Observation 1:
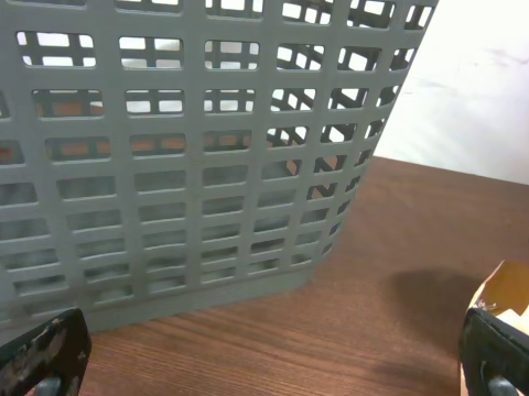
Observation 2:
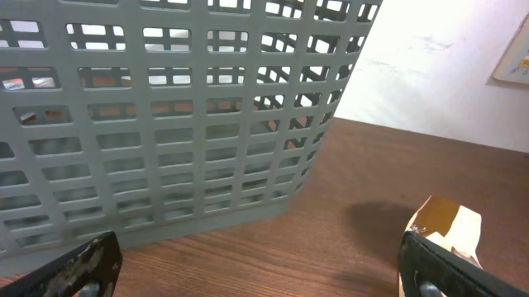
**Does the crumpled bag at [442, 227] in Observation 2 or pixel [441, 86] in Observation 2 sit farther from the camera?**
pixel [441, 86] in Observation 2

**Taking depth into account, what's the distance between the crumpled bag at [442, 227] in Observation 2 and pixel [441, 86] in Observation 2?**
~35.2cm

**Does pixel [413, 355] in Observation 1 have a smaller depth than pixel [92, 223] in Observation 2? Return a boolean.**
false

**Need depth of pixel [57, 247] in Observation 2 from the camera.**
~23.2cm

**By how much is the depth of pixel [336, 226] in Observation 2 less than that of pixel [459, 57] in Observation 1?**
16.7cm

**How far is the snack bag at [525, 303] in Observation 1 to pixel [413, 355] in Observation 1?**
~11.1cm

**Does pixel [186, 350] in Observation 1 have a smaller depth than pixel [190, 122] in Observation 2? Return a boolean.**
false

